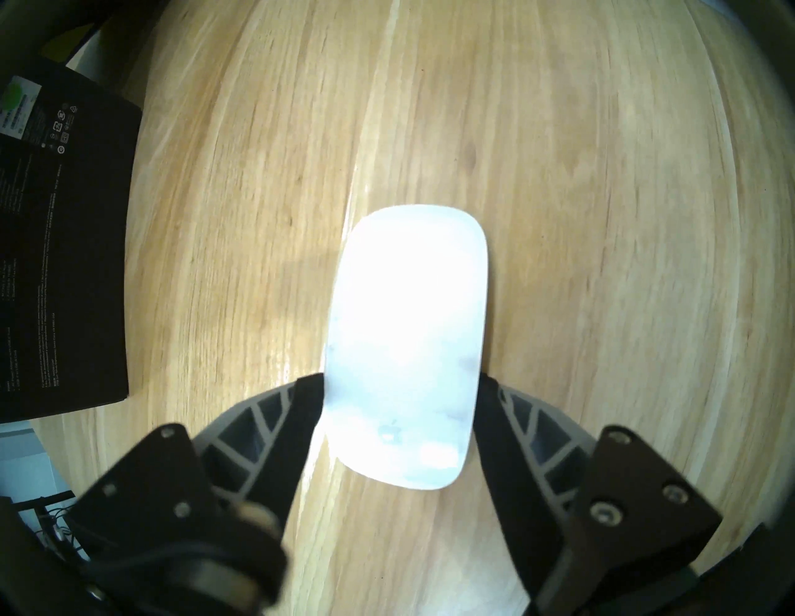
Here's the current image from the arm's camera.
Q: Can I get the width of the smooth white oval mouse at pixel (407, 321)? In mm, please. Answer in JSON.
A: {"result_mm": 52}
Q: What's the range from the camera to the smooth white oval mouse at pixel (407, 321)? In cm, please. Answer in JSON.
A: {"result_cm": 9.9}
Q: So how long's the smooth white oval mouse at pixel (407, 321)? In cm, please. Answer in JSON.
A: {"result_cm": 10.6}
